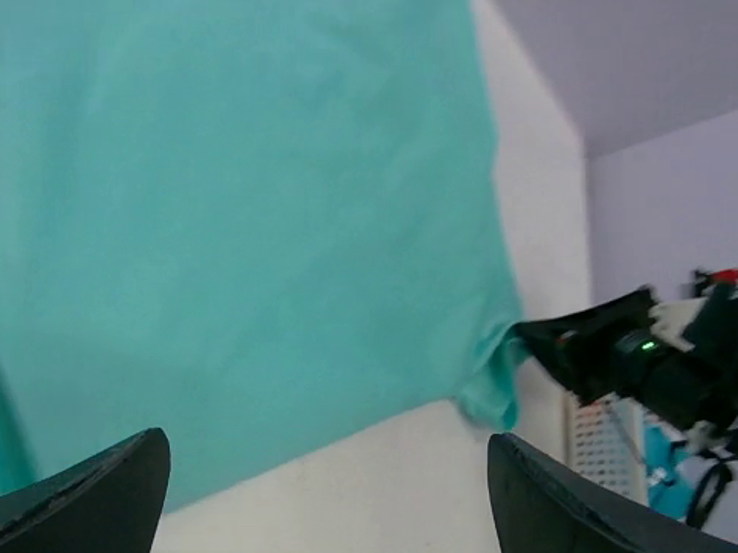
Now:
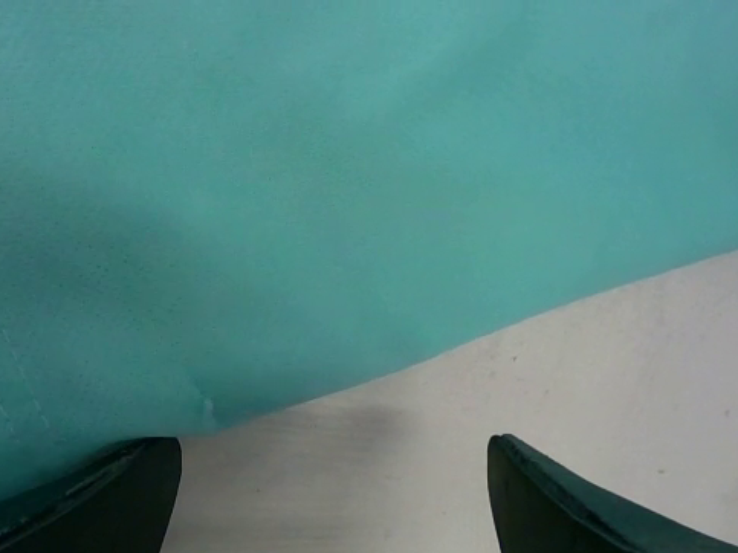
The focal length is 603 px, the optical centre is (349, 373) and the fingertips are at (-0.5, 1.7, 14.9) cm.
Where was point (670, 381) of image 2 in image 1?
[411, 484]
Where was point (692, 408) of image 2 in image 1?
[432, 501]
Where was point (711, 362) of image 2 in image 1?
[432, 471]
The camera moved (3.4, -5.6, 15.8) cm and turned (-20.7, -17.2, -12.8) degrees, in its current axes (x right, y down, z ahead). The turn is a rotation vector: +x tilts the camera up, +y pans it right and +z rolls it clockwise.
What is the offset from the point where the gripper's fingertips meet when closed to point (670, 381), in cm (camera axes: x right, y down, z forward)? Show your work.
Same point in image 1: (411, 484)
Lens distortion: small
Corrected for the turn = (411, 484) rotated by (20.7, 17.2, 12.8) degrees = (602, 298)
Parallax in y = 298 − 381 = -83 px
Pixels from centre = 298 − 373 = -75 px
Depth = (focal length × move down − pixels from centre × move ahead) / parallax = (603 × (-5.6) − (-75) × 15.8) / (-83) = (-3376.8 − (-1185)) / (-83) = -2191.8 / (-83) = 26.4 cm
Right of the camera = (x − centre x) × depth / focal length = (670 − 349) × 26.4 / 603 = 14.1 cm
Down from the camera = (y − centre y) × depth / focal length = (381 − 373) × 26.4 / 603 = 0.4 cm
Offset = (right, down, depth) − fingertips = (14.1, 0.4, 26.4) − (-0.5, 1.7, 14.9) = (14.6, -1.3, 11.5) cm
Would the fingertips close on that exact spot? no
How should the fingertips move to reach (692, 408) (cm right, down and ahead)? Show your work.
Same point in image 1: (432, 501)
Lens distortion: small
Corrected for the turn = (432, 501) rotated by (20.7, 17.2, 12.8) degrees = (619, 320)
Parallax in y = 320 − 408 = -88 px
Pixels from centre = 320 − 373 = -53 px
Depth = (focal length × move down − pixels from centre × move ahead) / parallax = (603 × (-5.6) − (-53) × 15.8) / (-88) = (-3376.8 − (-837.4)) / (-88) = -2539.4 / (-88) = 28.9 cm
Right of the camera ≈ 16.6 cm
Down from the camera ≈ 1.7 cm
Offset = (right, down, depth) − fingertips = (16.6, 1.7, 28.9) − (-0.5, 1.7, 14.9) = (17.1, 0.0, 14.0) cm
Would the fingertips close on that exact spot? no
